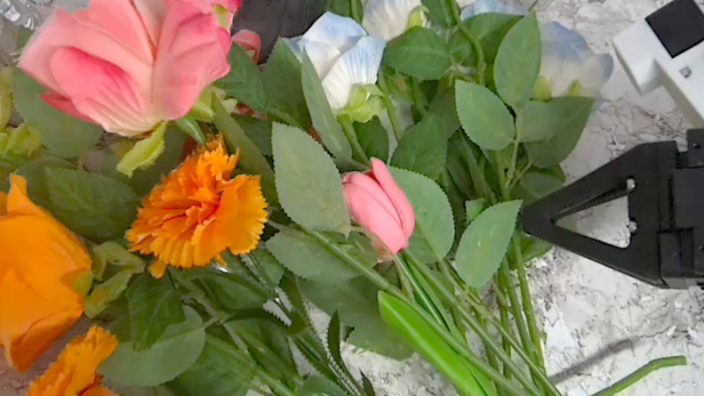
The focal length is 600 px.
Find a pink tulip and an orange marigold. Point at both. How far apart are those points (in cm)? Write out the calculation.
Pink tulip: pixel (125, 61), depth ≈ 23.4 cm
Orange marigold: pixel (202, 210), depth ≈ 25.0 cm
Difference across the image ≈ 6.1 cm
Depth difference = 25.0 − 23.4 = 1.6 cm
Distance = √(difference across the image² + depth difference²) = √(6.1² + 1.6²) = 6.3 cm
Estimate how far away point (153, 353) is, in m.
0.27
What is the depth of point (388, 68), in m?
0.38
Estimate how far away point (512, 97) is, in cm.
38.0
